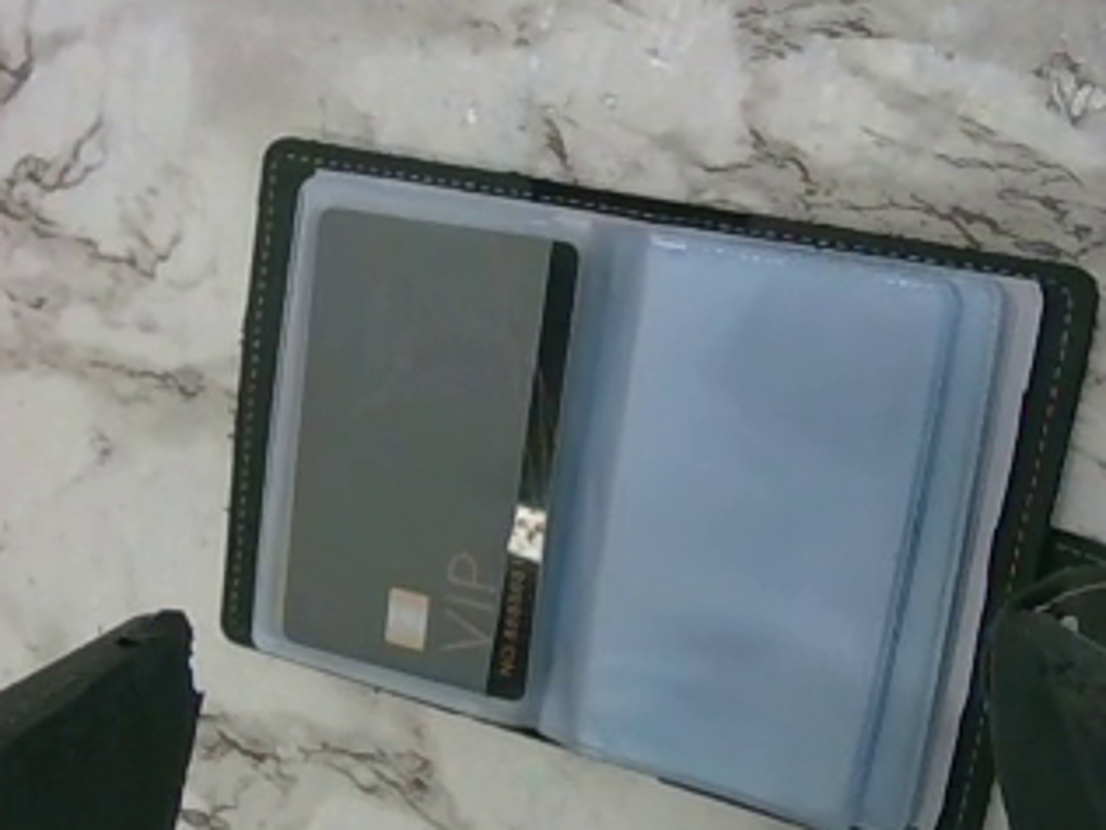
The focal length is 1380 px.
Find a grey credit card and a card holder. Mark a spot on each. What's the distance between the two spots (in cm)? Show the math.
Grey credit card: pixel (439, 320), depth ≈ 25.3 cm
Card holder: pixel (705, 467), depth ≈ 23.8 cm
Offset in the image plane ≈ 5.5 cm
Depth offset = 25.3 − 23.8 = 1.5 cm
Straight-line distance = √(offset in the image plane² + depth offset²) = √(5.5² + 1.5²) = 5.7 cm
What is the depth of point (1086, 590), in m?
0.216
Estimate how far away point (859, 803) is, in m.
0.235
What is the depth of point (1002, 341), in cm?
22.3
